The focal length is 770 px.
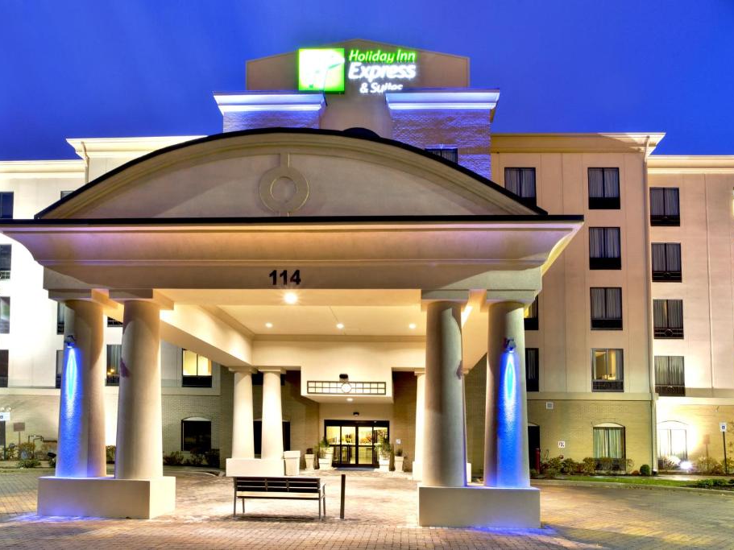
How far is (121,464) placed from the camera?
1726 centimetres

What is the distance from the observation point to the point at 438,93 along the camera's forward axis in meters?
32.5

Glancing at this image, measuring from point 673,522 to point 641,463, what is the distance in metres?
20.4

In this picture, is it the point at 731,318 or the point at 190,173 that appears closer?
the point at 190,173

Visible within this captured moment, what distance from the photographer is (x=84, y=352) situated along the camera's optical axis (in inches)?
705

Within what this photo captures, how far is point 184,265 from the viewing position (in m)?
17.6

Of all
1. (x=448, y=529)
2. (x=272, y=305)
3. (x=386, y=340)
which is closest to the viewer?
(x=448, y=529)

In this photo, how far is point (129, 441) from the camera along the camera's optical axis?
1742cm

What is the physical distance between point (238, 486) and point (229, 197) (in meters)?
6.62

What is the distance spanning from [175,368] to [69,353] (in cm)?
2305

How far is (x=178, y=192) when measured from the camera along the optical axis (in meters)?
17.6

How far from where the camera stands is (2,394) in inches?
1616

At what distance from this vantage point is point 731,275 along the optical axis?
3976 centimetres

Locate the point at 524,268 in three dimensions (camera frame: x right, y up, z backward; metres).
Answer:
(3.46, 0.14, -17.04)

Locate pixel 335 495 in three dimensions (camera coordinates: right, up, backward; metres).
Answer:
(-0.94, -6.56, -22.91)

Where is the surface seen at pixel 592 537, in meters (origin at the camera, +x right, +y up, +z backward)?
(4.37, -5.09, -14.99)

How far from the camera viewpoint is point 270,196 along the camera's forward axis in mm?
17272

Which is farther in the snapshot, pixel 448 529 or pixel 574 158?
pixel 574 158

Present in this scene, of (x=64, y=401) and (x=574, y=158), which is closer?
(x=64, y=401)

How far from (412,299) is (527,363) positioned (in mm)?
21872

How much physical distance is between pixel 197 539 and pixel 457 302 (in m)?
7.35

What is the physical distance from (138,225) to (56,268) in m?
2.52

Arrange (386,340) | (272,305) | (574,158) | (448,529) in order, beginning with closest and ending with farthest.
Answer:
(448,529) < (272,305) < (386,340) < (574,158)
